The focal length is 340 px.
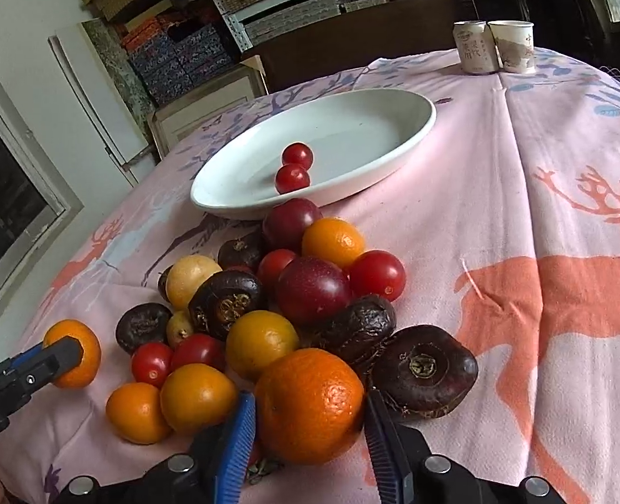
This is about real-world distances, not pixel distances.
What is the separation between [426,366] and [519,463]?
5.3 centimetres

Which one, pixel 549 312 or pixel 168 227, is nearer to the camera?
pixel 549 312

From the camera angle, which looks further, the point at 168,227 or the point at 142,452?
the point at 168,227

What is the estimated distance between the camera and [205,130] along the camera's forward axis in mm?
758

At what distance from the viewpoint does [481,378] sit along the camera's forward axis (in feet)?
0.398

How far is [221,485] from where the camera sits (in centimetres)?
6.2

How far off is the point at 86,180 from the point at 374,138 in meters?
1.424

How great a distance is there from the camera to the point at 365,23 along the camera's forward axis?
1076 mm

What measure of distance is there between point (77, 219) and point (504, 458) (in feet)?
5.139

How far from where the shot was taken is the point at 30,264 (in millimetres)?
1015

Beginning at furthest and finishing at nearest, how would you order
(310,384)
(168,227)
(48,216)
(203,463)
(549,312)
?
(48,216)
(168,227)
(549,312)
(310,384)
(203,463)

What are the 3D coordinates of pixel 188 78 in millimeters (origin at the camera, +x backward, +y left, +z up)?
(-1467, 583, 880)

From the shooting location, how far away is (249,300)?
18.3 centimetres

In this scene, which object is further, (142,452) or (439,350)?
(142,452)

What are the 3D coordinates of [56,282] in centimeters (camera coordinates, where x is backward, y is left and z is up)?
(-43.2, 39.8, -2.8)

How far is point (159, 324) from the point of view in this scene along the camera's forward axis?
20.9 cm

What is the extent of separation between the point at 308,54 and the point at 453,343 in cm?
137.7

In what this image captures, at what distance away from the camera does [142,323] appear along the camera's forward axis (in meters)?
0.208

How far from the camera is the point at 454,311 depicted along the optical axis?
0.509 ft

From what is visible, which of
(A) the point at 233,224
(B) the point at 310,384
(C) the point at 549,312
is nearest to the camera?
(B) the point at 310,384

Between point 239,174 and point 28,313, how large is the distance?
1.141m

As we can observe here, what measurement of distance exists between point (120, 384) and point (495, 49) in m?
0.647

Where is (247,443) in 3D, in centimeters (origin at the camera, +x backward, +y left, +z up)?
(-9.3, 2.0, -5.8)
